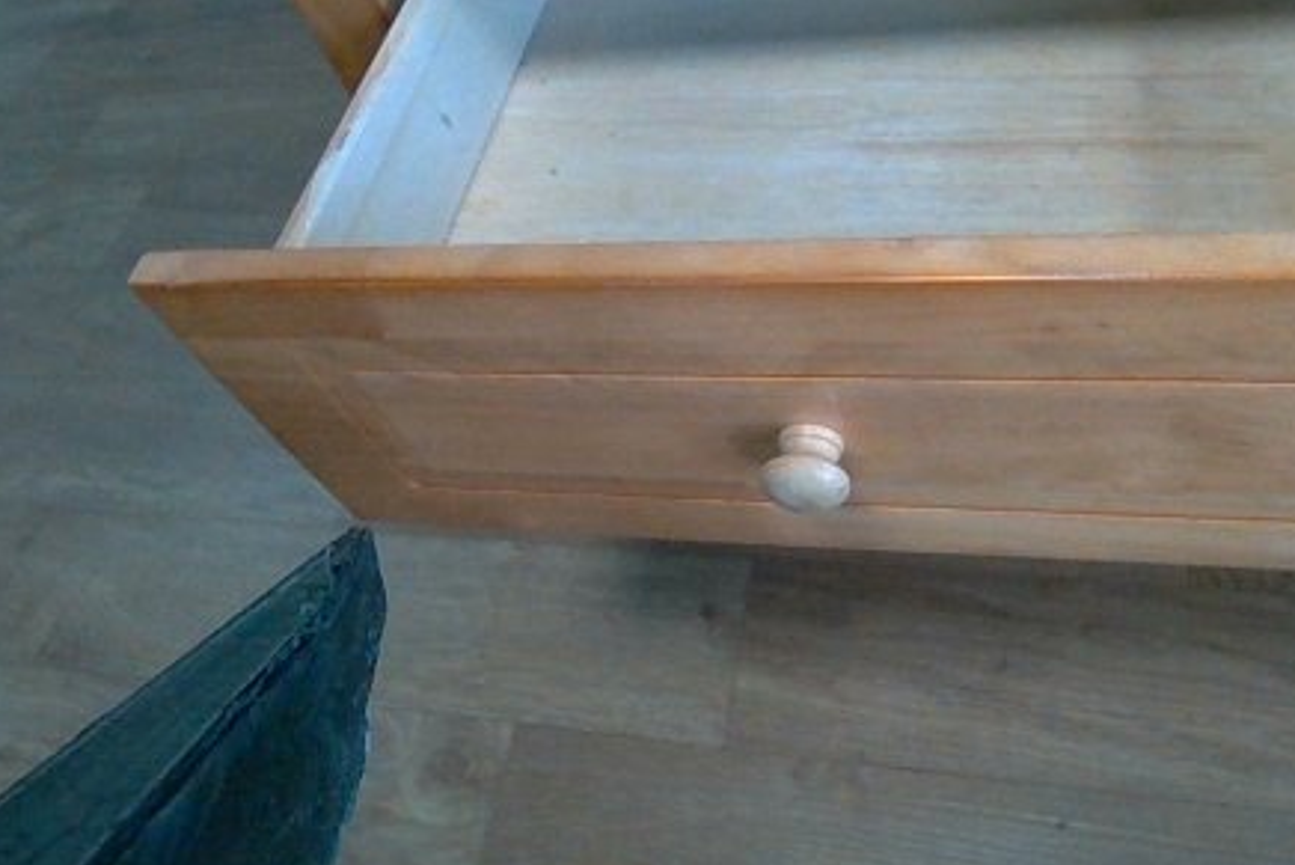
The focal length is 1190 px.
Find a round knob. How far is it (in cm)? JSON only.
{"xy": [800, 480], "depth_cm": 31.9}
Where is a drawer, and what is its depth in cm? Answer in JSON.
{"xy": [1046, 182], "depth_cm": 42.4}
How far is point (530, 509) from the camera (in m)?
0.41
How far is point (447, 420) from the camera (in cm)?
36.2
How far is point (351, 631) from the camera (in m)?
0.09
